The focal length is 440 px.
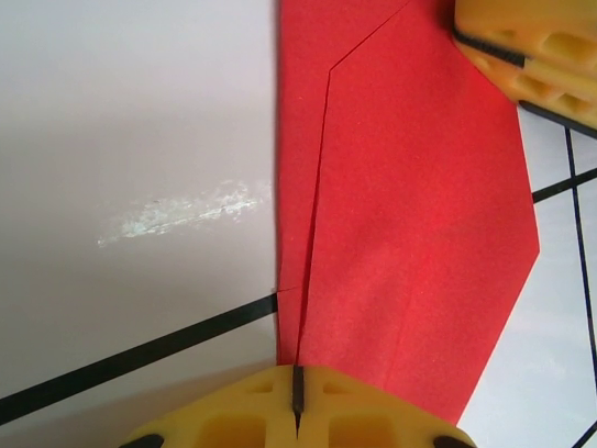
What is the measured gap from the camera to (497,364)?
0.456ft

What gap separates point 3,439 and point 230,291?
44 mm

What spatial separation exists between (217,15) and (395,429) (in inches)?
3.24

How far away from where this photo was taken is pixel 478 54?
121 mm

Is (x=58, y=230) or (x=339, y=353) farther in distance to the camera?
(x=339, y=353)

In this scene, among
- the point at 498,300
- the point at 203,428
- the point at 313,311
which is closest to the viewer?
the point at 203,428

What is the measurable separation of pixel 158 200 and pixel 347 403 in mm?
49

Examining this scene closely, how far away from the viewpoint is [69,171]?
7.2 centimetres

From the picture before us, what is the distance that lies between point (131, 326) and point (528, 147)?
5.43 inches

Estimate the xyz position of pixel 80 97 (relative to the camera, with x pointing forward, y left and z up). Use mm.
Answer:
(73, 37, 21)

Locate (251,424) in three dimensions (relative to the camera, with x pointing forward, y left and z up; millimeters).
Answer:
(72, 8, -34)

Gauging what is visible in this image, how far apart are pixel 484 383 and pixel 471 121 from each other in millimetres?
81

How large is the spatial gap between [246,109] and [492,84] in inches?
3.43

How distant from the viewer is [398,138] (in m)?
0.114

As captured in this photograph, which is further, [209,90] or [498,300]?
[498,300]

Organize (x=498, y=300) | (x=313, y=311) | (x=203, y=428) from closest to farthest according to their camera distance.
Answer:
(x=203, y=428) → (x=313, y=311) → (x=498, y=300)

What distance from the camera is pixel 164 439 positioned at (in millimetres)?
63

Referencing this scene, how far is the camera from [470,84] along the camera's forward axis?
5.11 inches

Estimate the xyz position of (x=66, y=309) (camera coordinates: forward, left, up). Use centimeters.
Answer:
(7.1, 3.9, -1.4)

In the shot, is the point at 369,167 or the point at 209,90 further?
the point at 369,167

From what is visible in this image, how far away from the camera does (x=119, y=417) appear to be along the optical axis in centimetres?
7.6

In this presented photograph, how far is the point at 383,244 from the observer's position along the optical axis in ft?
0.358

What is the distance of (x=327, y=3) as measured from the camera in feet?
0.332
